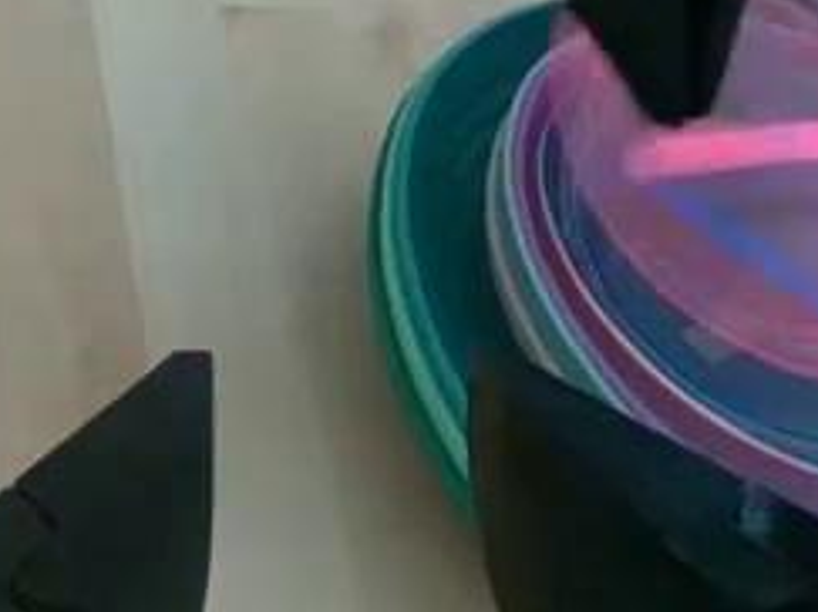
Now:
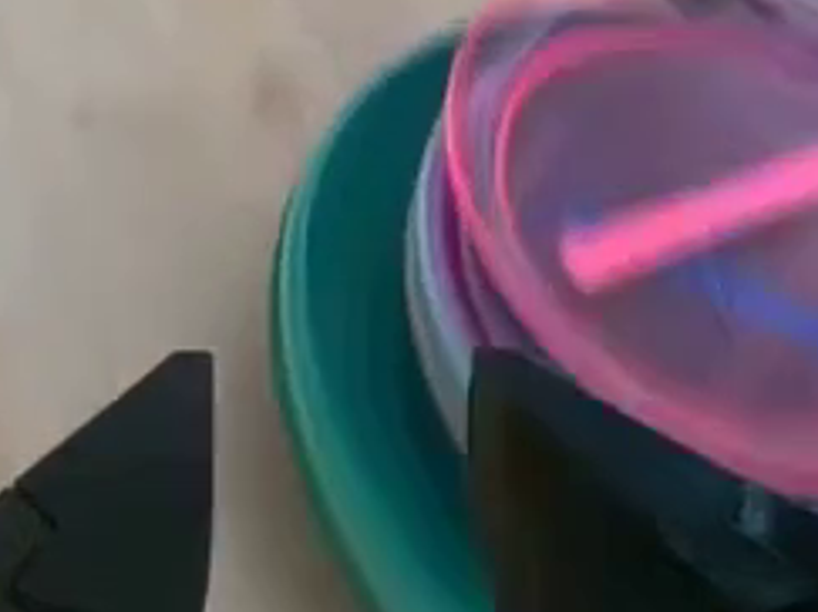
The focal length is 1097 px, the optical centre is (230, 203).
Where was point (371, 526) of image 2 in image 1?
[439, 355]
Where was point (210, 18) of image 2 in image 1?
out of view
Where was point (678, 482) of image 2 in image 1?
on the gripper
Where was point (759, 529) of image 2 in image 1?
on the gripper
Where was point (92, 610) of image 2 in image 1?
on the gripper
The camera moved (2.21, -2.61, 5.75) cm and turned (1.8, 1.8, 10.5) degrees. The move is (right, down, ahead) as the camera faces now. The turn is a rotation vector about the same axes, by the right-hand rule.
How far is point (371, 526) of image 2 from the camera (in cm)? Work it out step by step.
In image 1: (439, 355)
Lens distortion: small
Without the rotation = (439, 355) rotated by (-1.8, -1.8, -10.5) degrees = (432, 352)
Disparity in y = 352 − 526 = -174 px
Pixels from centre = 352 − 203 = 149 px
Depth = (focal length × move down − pixels from centre × move ahead) / disparity = (1097 × (-2.61) − 149 × 5.75) / (-174) = (-2863.17 − 856.75) / (-174) = -3719.92 / (-174) = 21.4 cm
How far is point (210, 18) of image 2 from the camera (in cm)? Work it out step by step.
In image 1: out of view, so can't triangulate
Depth ≈ 37.2 cm
